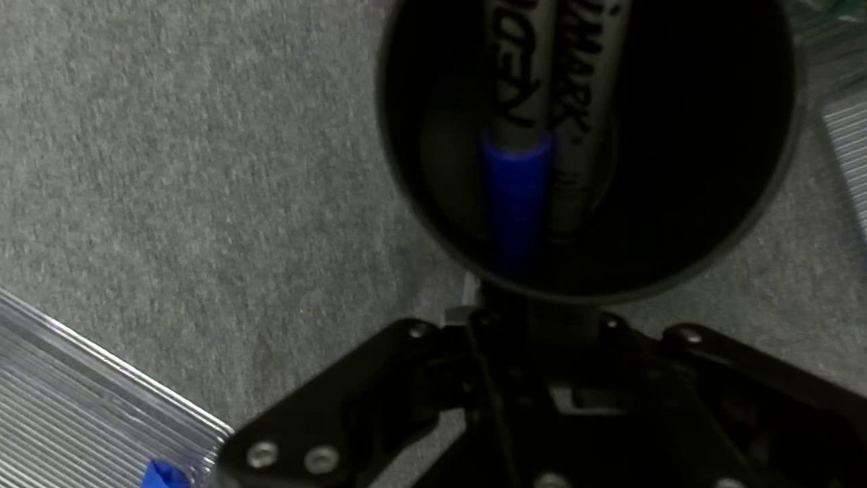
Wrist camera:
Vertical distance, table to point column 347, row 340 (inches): 0.0
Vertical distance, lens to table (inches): 8.0
